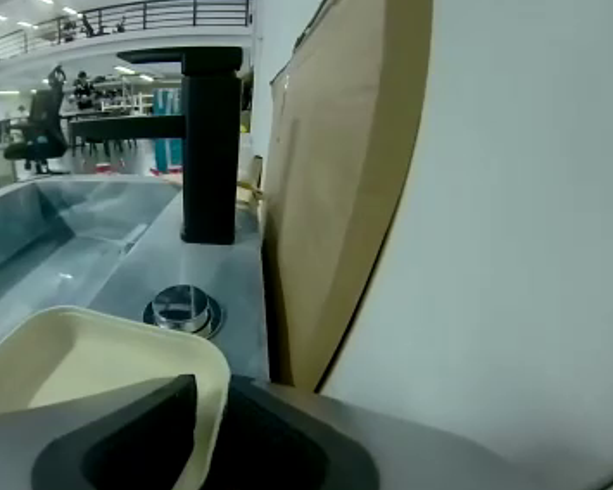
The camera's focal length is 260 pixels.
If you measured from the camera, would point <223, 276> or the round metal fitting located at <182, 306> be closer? the round metal fitting located at <182, 306>
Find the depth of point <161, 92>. roughly 195.0cm
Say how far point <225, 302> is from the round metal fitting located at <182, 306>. roughly 3.5cm
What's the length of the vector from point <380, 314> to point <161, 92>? roughly 271.4cm
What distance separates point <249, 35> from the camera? roughly 484.8cm
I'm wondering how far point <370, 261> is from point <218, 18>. roughly 693.6cm
